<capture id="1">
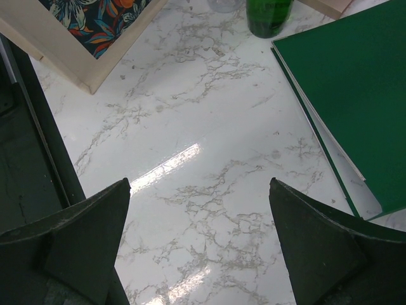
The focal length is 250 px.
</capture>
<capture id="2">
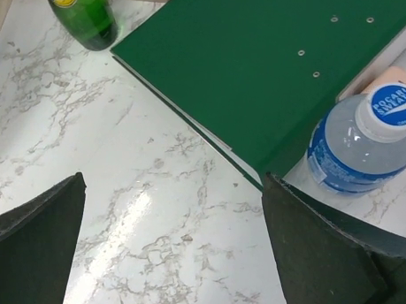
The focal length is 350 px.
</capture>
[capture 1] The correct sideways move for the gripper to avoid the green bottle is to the left.
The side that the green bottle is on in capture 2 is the left.
